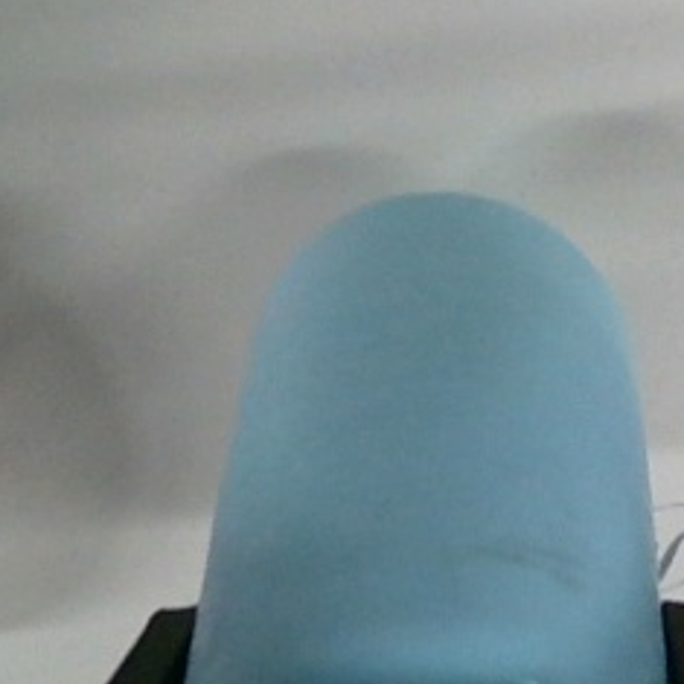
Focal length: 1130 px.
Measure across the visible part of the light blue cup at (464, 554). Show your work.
Physical size ≈ 5.7 cm
Opposite edges: (211, 554), (653, 554)
Apparent size = 653 − 211 = 442 px
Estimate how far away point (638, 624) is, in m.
0.135
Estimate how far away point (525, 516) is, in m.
0.136
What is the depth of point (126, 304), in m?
0.238
